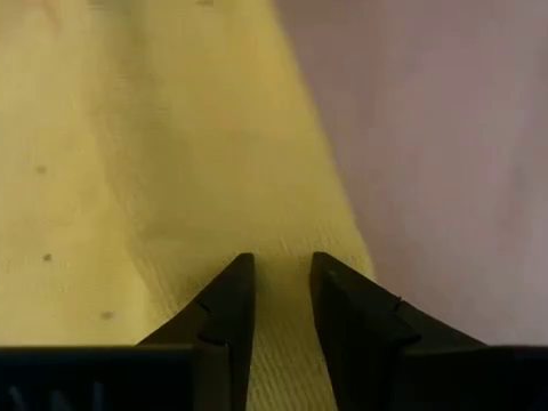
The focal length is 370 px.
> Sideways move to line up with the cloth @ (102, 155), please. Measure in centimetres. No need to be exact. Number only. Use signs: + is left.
6
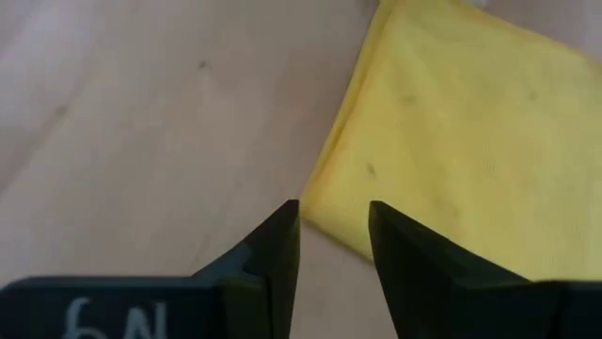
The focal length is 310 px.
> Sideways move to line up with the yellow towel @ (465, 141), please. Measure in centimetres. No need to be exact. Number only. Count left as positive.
-9
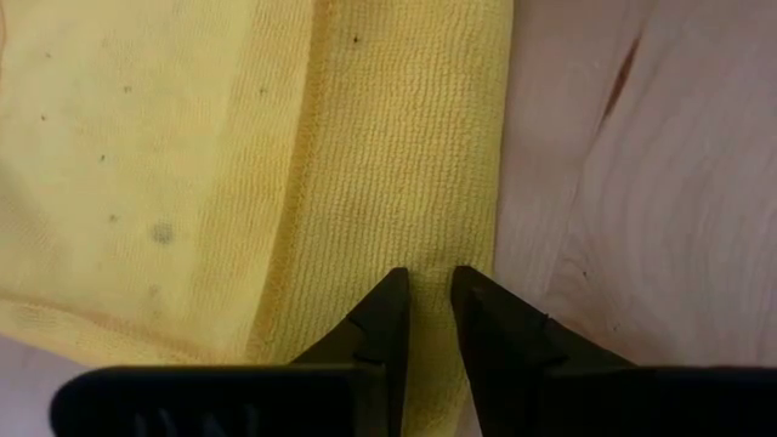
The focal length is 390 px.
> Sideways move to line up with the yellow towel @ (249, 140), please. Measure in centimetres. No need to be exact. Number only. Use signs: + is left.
6
